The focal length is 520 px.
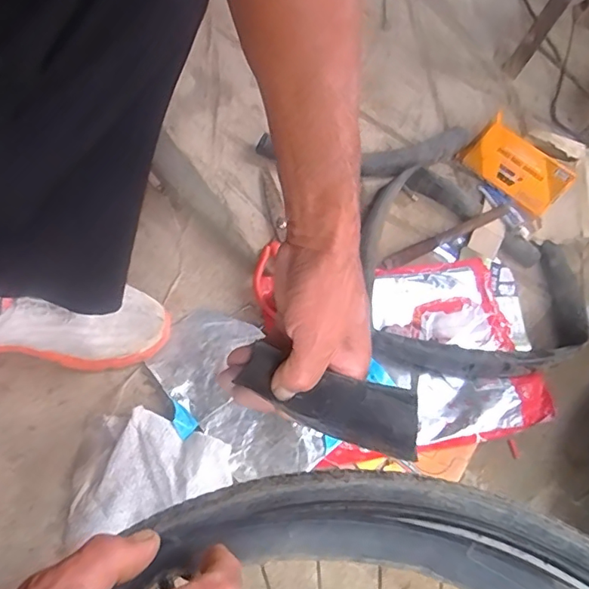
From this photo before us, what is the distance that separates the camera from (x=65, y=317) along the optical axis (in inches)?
19.70

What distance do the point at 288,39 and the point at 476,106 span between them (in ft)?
1.996

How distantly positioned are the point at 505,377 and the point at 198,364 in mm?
366

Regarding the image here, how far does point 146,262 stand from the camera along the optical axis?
25.22 inches

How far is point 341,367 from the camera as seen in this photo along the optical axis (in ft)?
1.111

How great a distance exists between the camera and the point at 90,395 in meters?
0.539

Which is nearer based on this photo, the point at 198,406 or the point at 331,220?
the point at 331,220

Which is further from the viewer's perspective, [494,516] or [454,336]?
[454,336]

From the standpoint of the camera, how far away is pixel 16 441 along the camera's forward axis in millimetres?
505

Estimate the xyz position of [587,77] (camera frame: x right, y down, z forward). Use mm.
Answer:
(560, -415, 985)

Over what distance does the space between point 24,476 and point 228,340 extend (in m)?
0.238

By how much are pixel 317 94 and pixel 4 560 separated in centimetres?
46.6

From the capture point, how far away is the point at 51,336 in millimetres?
503

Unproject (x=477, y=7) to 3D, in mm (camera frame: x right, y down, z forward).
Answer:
(334, -523, 942)

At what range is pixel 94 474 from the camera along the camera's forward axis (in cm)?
49.4

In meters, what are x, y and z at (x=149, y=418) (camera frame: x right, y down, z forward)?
(-0.145, 0.124, 0.516)

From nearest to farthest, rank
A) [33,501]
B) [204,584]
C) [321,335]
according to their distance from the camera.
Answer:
[204,584]
[321,335]
[33,501]

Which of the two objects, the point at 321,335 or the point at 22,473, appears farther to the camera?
the point at 22,473

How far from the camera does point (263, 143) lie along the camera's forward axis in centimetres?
65.9

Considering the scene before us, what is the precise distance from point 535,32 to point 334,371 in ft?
2.592

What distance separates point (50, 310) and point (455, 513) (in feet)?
1.292

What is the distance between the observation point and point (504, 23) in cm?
95.7

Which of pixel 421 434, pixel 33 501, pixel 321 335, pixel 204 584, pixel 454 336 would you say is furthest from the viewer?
pixel 454 336
